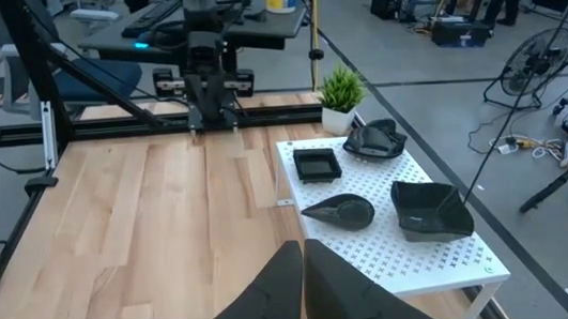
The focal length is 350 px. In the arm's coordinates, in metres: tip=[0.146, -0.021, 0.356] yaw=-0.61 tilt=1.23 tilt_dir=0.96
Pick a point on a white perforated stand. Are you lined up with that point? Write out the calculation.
White perforated stand: pixel (418, 268)
Going straight down, the gripper lands: below the image
Gap right in the image ≈ 0.167 m
Gap up in the image ≈ 0.182 m
Image right, in the arm's axes = (cos(yaw), sin(yaw)) = (cos(-0.61), sin(-0.61)) = (0.820, -0.573)
Image up, in the arm's axes = (-sin(yaw), cos(yaw)) = (0.573, 0.820)
Move = gap right × image right + gap up × image up = 0.167 × (0.820, -0.573) + 0.182 × (0.573, 0.820) = (0.241, 0.054) m
Target = tip + move = (0.146, -0.021) + (0.241, 0.054) = (0.387, 0.033) m
Distance to move = √(0.241² + 0.054²) = 0.247 m
Lined up (within 0.02 m)? 0.247 ≥ 0.02, so no
